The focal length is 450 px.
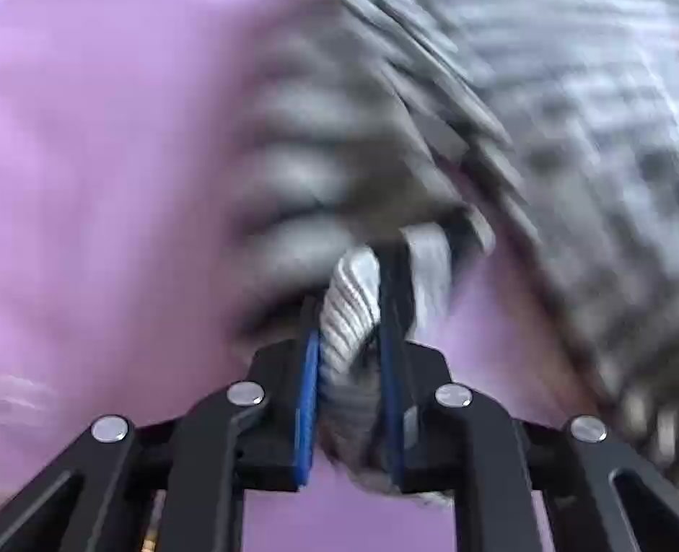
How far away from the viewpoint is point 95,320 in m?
0.168

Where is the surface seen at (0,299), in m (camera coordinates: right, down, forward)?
(-0.154, 0.018, 0.159)

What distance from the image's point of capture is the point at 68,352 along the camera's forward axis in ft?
0.529

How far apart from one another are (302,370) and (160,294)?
11.5cm

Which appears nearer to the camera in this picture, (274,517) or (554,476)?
(554,476)

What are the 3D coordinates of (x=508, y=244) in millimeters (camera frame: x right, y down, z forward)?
(75, -13, 187)

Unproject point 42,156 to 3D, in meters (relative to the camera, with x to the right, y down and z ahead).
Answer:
(-0.152, -0.054, 0.183)

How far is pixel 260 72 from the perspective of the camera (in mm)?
216

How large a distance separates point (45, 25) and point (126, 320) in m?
0.204

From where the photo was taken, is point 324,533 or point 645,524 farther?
point 324,533

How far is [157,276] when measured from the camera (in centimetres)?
17.9

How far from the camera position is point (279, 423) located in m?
0.072

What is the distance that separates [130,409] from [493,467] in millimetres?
149

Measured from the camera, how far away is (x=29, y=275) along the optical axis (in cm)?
16.6

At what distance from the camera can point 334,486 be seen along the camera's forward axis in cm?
16.1

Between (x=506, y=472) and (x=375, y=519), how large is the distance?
0.401ft

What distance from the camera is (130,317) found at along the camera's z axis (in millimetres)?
171

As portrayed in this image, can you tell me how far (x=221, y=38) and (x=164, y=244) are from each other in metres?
0.132

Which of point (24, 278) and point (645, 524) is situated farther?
point (24, 278)

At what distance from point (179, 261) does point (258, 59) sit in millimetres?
122

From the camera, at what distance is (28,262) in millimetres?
168
